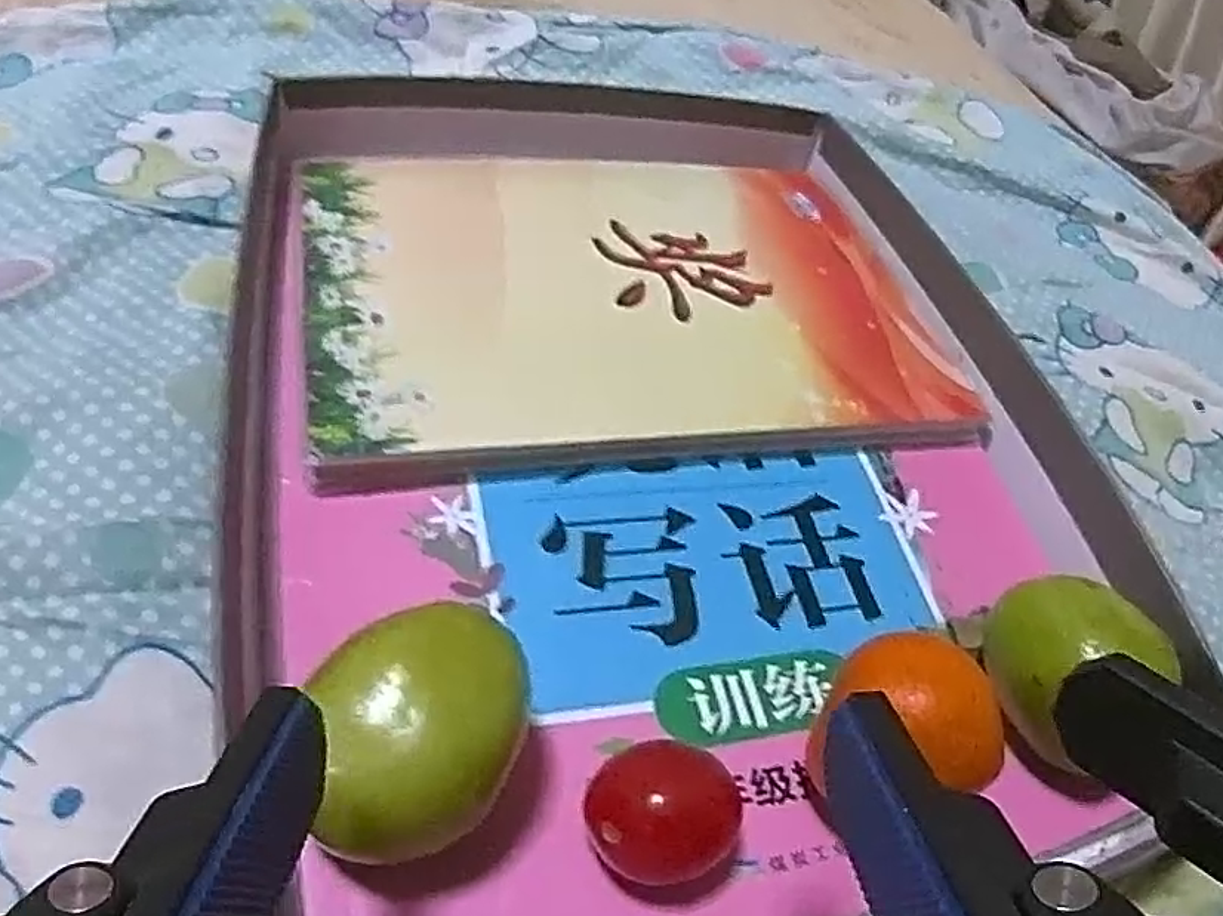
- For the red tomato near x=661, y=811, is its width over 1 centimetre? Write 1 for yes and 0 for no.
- 1
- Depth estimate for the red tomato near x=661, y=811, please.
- Somewhere near 0.154 metres.
